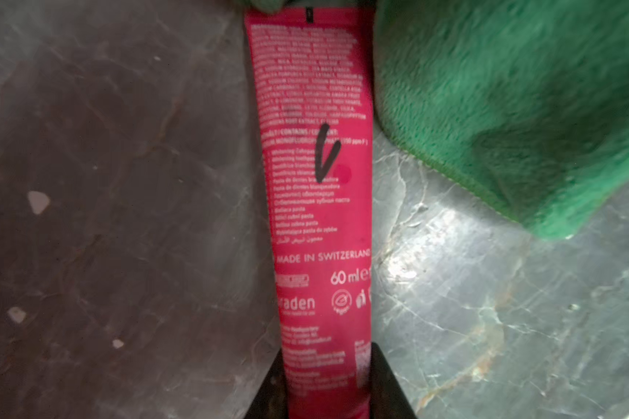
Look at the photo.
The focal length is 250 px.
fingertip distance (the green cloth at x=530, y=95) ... 10.1 centimeters.
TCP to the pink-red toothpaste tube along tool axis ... 3.5 centimeters.
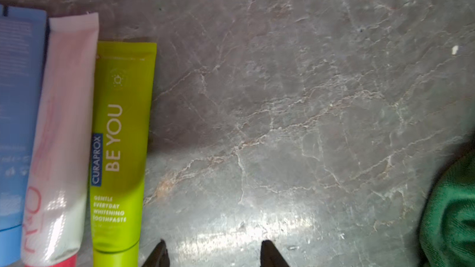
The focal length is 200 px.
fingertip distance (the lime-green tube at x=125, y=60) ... 12.0 centimeters.
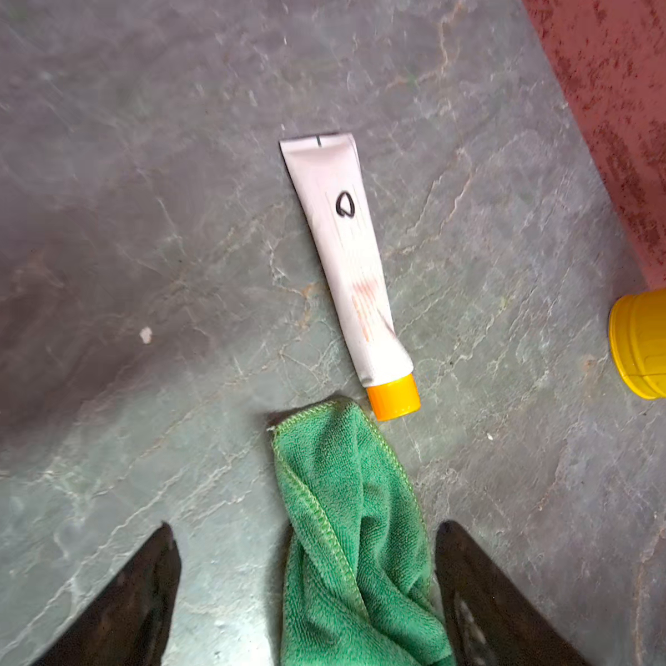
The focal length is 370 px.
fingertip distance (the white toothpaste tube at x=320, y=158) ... 20.7 centimeters.
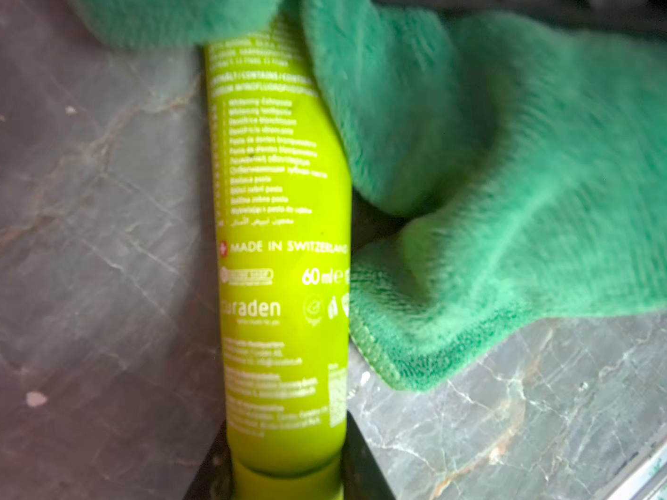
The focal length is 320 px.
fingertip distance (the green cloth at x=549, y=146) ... 9.3 centimeters.
